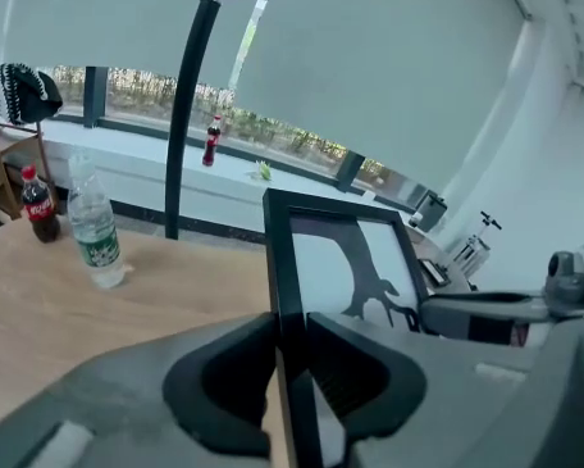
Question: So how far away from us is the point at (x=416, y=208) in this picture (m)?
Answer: 1.577m.

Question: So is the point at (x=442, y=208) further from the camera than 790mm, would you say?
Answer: Yes.

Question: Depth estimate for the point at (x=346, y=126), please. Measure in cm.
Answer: 94.4cm.

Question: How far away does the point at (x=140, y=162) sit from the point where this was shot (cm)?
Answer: 70.6cm.

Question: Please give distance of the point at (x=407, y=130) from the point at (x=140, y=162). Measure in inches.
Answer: 58.3in.

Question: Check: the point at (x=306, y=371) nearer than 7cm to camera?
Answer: No.

